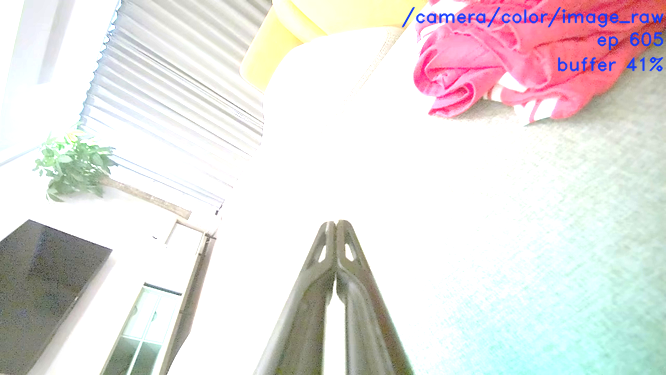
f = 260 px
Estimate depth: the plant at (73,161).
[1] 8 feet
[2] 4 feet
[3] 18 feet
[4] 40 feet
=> 1
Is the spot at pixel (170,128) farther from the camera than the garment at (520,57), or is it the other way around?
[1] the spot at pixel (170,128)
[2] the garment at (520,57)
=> 1
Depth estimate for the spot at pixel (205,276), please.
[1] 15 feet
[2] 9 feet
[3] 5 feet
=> 2
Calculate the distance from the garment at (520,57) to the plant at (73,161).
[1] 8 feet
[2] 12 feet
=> 2
